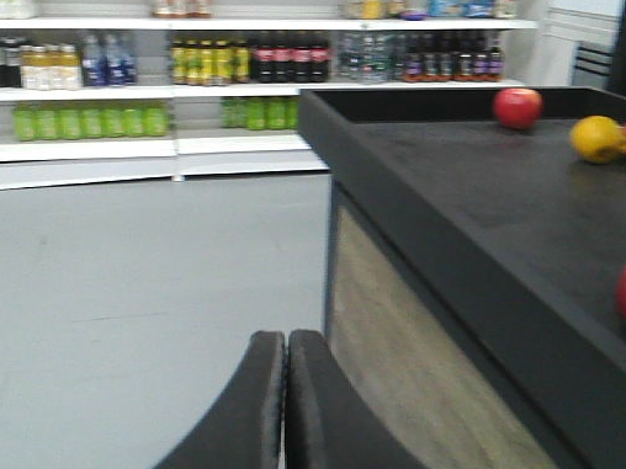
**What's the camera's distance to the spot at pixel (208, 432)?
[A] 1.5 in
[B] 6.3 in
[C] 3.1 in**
[C]

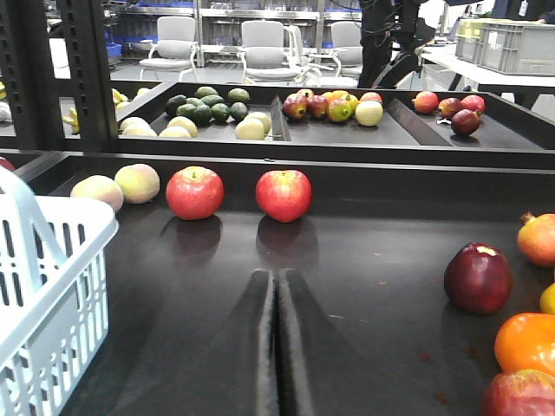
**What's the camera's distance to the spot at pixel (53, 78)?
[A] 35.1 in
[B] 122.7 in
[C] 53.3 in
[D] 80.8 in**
[A]

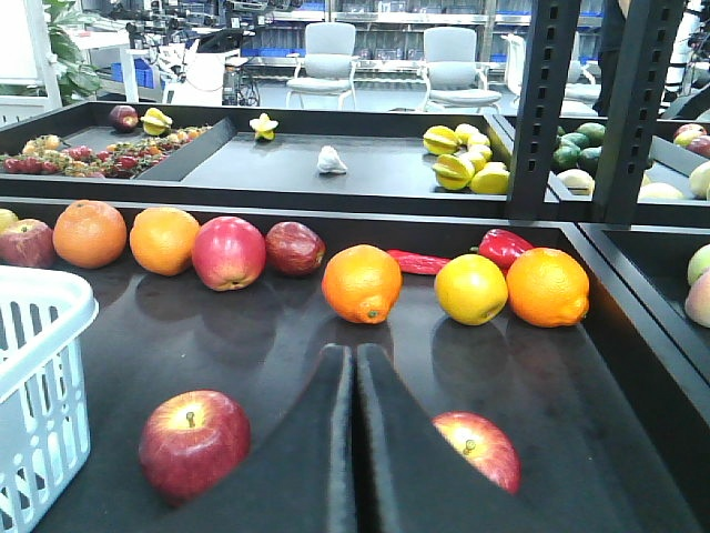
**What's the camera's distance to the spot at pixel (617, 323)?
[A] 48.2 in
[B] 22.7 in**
[B]

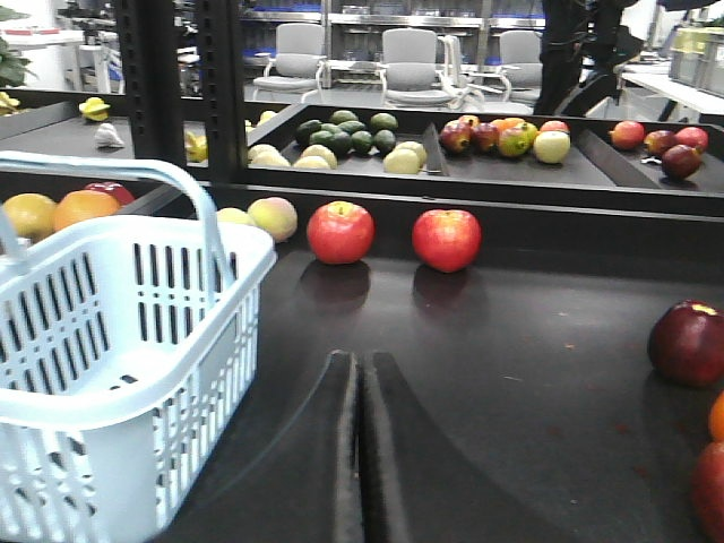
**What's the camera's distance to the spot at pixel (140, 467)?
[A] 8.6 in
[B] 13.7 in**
[B]

